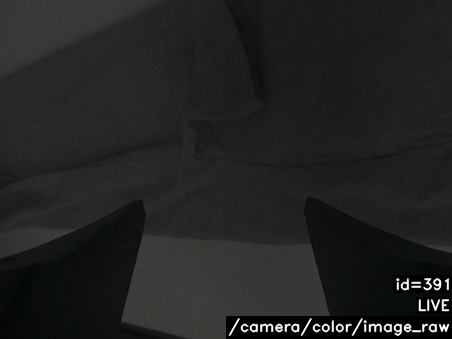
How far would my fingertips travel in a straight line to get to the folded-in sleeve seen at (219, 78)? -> 10.2cm from the fingertips.
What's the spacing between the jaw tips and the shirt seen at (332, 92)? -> The fingertips are 10.1cm from the shirt seen at (332, 92).
